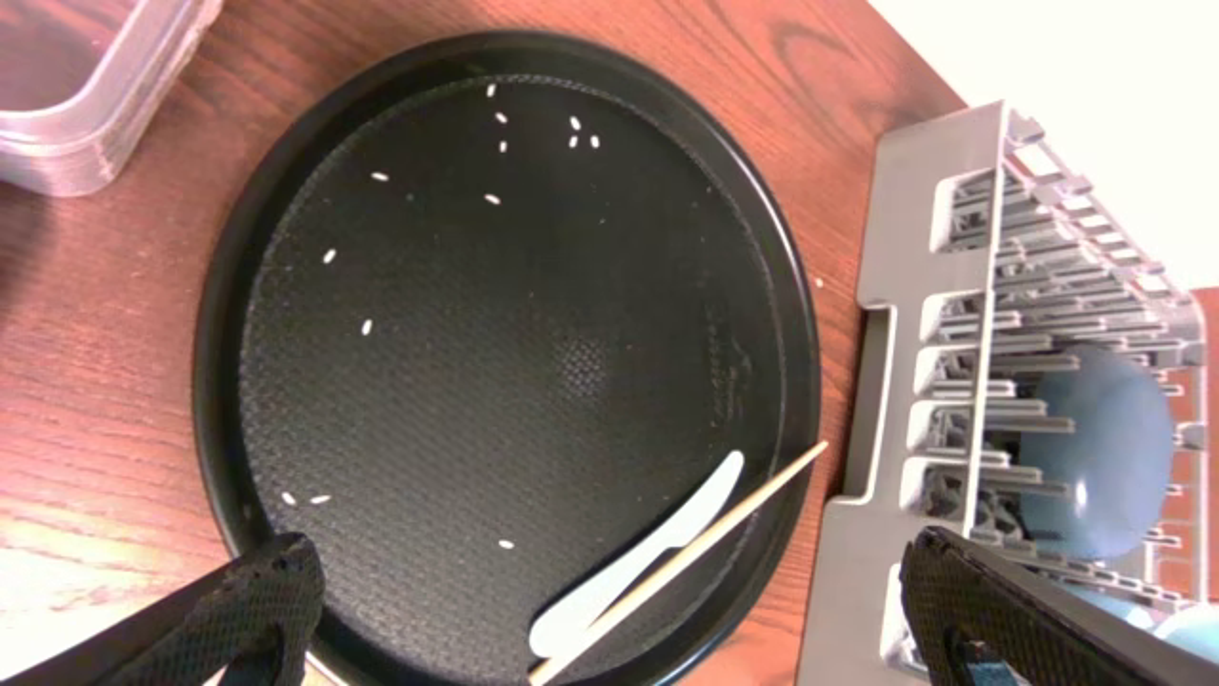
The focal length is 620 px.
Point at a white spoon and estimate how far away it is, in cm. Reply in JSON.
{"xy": [574, 612], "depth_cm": 32.5}
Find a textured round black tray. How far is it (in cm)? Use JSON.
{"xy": [581, 353], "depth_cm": 34.4}
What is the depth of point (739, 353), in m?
0.41
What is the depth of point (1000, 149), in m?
0.44
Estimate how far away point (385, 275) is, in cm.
28.7
